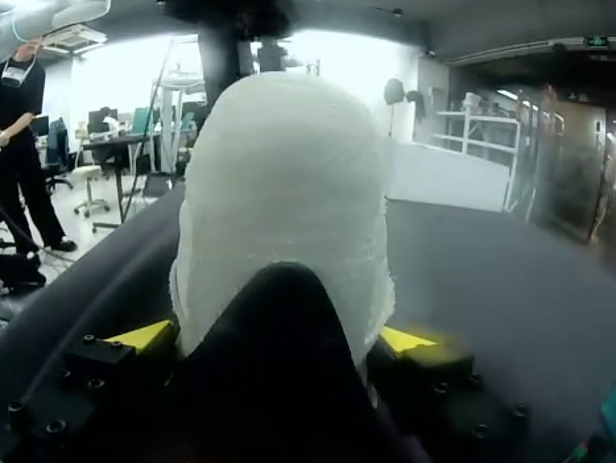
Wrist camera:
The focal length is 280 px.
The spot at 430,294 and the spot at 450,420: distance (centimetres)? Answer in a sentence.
The vector from the spot at 430,294 to the spot at 450,420 has a length of 15.6 cm.

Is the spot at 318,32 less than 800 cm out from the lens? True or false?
True

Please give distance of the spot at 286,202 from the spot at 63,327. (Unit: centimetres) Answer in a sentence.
The estimated distance from the spot at 63,327 to the spot at 286,202 is 15.2 cm.

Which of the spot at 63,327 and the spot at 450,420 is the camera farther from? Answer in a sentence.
Comparing the spot at 63,327 with the spot at 450,420, the object at greater depth is the spot at 63,327.

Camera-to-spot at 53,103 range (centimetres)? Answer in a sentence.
The range from the camera to the spot at 53,103 is 321.1 cm.

